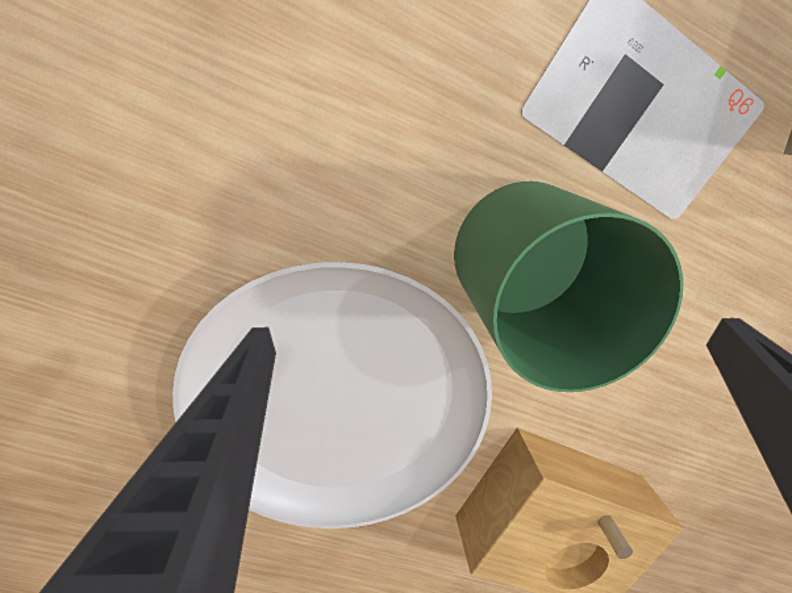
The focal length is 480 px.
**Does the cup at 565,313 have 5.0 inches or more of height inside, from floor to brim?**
No

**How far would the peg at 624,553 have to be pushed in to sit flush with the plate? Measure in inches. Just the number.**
0.7

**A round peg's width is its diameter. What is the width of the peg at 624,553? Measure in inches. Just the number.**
0.3

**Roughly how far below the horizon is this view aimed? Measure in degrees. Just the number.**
67

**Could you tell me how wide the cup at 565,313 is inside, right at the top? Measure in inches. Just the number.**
2.3

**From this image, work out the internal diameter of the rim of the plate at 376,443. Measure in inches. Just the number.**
5.4

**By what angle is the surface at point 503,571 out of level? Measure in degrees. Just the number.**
0

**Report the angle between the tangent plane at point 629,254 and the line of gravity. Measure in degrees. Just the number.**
1

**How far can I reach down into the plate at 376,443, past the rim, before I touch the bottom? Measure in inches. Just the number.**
0.4

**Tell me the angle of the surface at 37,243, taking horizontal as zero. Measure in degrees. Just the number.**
0

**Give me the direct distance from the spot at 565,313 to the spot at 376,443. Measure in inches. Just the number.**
4.3

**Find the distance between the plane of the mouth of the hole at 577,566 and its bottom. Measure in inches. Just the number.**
0.5

